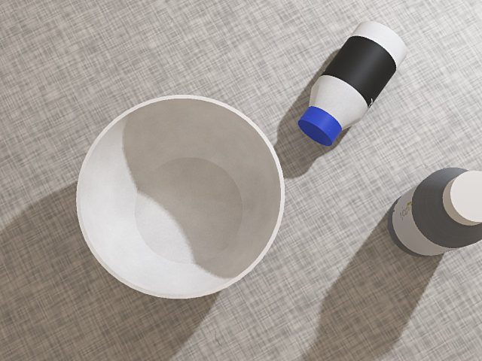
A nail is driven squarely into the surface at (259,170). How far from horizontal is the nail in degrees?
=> 26
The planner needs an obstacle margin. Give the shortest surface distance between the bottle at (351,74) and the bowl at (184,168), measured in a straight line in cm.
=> 4
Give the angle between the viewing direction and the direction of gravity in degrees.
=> 13
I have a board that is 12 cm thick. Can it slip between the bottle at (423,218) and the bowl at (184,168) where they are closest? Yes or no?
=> No.
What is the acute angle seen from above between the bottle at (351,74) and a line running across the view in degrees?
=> 54
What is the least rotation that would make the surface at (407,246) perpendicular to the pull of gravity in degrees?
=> 90
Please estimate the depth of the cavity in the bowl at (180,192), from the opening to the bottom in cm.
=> 6
